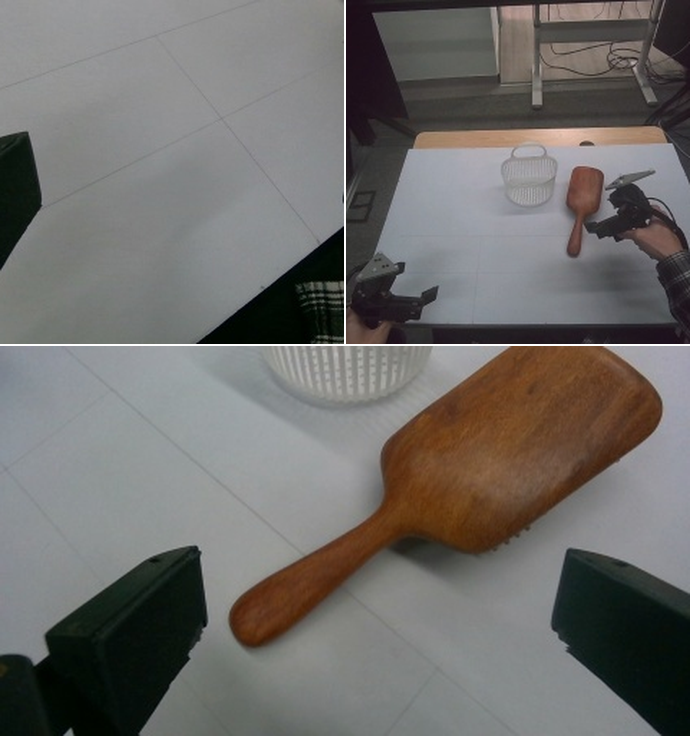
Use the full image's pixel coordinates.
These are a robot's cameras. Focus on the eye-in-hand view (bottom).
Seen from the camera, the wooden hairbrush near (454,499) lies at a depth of 17 centimeters.
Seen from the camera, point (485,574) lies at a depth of 19 centimeters.
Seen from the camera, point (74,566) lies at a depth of 22 centimeters.
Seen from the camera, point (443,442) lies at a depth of 18 centimeters.
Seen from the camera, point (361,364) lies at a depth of 21 centimeters.
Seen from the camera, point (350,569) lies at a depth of 18 centimeters.
